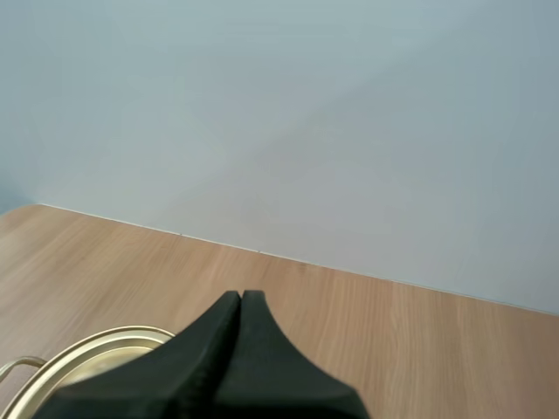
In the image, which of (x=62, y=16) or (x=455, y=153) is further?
(x=62, y=16)

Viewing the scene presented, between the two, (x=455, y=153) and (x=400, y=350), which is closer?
(x=455, y=153)

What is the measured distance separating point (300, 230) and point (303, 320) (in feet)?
0.402

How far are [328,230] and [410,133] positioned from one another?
0.171 metres

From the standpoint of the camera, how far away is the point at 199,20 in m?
0.336

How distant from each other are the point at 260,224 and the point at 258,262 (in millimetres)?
59

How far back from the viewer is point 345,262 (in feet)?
1.607

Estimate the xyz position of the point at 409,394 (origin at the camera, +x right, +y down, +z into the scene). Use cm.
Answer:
(13.5, 19.3, 35.6)

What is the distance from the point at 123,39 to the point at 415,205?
0.382 m

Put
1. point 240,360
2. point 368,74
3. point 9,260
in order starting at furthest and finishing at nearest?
point 9,260, point 368,74, point 240,360

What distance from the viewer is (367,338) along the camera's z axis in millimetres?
408

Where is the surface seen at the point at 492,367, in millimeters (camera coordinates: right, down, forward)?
(238, 174, 378)

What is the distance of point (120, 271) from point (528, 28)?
545 mm

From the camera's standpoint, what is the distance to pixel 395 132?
0.350 meters

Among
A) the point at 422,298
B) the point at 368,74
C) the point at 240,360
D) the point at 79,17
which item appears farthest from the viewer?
the point at 422,298

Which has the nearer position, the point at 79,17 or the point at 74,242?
the point at 79,17

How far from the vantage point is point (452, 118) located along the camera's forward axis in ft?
1.064

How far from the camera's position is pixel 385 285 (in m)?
0.470

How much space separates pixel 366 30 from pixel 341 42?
0.024 meters

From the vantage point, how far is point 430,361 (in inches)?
15.10

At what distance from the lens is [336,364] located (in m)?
0.383

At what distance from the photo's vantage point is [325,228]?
462 mm

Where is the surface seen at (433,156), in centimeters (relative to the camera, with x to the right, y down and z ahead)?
(16.0, -5.9, 35.4)
